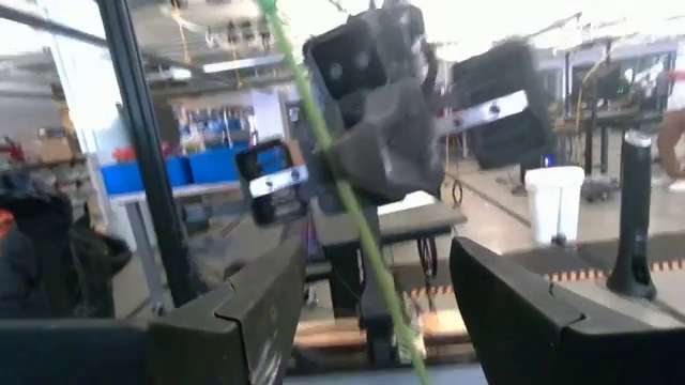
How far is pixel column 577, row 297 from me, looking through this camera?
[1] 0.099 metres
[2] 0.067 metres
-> 2
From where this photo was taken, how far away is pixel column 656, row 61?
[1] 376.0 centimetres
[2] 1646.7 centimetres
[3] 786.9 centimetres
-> 1
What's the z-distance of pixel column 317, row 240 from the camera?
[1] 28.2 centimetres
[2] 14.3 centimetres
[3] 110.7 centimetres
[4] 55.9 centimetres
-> 3
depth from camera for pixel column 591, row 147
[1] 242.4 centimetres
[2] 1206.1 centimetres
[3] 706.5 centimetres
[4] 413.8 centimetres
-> 4
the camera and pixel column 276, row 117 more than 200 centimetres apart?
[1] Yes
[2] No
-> 1
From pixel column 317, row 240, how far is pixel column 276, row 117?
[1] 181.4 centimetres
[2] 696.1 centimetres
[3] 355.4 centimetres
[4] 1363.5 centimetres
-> 3
